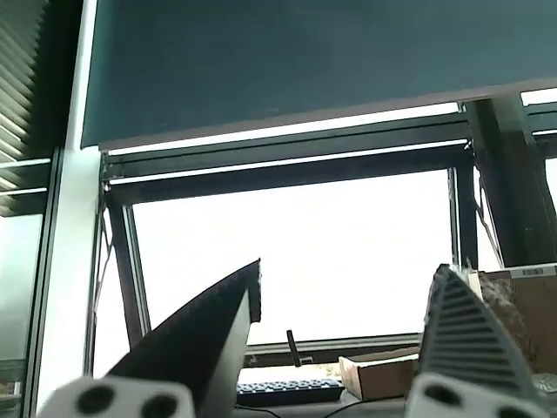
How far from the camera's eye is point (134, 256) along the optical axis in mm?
1071

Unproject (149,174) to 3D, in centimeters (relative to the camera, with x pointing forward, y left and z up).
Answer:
(107.6, 35.5, 9.6)

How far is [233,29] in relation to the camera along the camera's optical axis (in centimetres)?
89.7

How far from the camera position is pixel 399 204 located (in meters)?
0.97

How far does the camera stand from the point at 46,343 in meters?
0.93

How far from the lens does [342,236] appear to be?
3.260 ft

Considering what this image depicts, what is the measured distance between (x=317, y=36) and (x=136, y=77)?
42.7cm

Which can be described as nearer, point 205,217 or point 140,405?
point 140,405

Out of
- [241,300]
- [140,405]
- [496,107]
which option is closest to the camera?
[140,405]

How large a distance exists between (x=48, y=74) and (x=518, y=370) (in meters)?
1.19

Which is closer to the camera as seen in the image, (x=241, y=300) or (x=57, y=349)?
(x=241, y=300)

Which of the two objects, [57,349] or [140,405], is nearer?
[140,405]

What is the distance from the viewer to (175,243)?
1.08 meters

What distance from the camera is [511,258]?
0.80 m

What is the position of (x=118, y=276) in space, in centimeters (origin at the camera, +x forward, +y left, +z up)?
(105.8, 43.0, -17.9)

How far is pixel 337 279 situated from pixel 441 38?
0.59m

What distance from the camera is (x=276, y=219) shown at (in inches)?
40.49

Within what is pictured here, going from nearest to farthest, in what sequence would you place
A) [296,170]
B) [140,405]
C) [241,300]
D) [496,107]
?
[140,405] → [241,300] → [496,107] → [296,170]

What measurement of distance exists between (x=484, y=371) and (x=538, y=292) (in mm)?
668

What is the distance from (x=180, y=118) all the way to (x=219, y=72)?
13.7 centimetres

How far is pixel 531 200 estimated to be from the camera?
79.7cm

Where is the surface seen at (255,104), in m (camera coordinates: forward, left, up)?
(0.868, 0.053, 0.231)

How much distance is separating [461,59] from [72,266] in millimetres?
1016
